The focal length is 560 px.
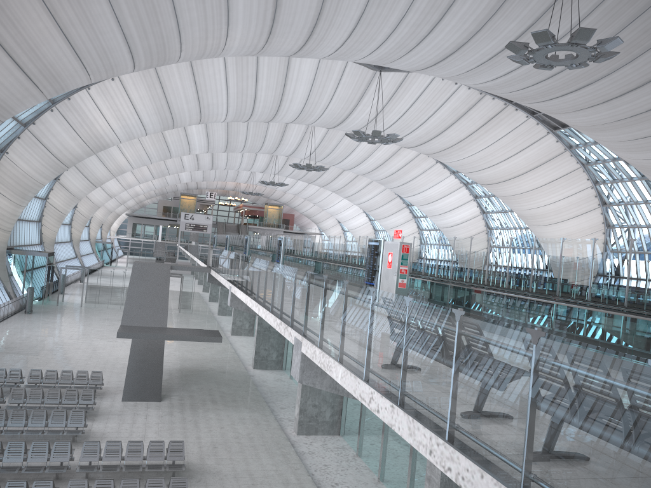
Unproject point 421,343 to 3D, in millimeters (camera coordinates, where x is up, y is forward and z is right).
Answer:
(-897, 5084, 863)

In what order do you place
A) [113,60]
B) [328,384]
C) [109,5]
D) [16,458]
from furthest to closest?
[113,60], [109,5], [16,458], [328,384]

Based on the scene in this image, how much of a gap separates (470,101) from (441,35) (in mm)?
16184

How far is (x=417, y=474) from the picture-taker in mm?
14180

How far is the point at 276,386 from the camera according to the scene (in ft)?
85.7

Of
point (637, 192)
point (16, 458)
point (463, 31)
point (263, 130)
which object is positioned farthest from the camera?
point (263, 130)

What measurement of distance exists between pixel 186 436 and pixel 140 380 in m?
5.46

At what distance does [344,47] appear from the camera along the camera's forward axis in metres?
28.4

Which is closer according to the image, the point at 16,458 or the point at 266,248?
the point at 16,458

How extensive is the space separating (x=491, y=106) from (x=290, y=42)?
20.9 meters

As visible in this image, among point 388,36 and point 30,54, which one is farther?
point 388,36

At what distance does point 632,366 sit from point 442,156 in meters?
49.3

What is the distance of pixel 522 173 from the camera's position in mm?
48063

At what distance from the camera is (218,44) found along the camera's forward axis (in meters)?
26.1

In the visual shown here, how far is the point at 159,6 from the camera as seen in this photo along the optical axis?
21.9m

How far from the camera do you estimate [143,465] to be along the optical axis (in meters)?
14.7

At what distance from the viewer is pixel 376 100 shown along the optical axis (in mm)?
42468

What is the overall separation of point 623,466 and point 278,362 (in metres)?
27.4

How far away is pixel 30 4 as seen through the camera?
19694 mm

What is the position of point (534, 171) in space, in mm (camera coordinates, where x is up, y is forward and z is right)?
(6082, 47524, 17658)

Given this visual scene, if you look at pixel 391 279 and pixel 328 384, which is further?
pixel 391 279

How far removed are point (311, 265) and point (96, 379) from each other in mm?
10798

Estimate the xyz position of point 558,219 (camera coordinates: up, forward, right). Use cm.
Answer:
(220, 5062, 2092)
